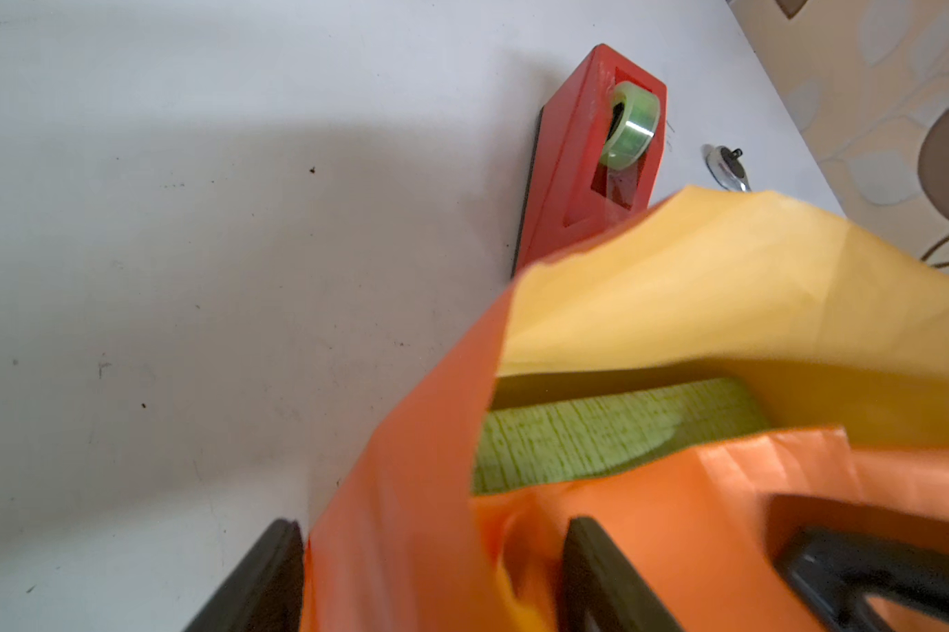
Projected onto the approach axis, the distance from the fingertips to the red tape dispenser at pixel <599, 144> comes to 21 cm.
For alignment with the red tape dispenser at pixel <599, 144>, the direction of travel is right.
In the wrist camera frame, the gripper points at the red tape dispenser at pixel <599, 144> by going up.
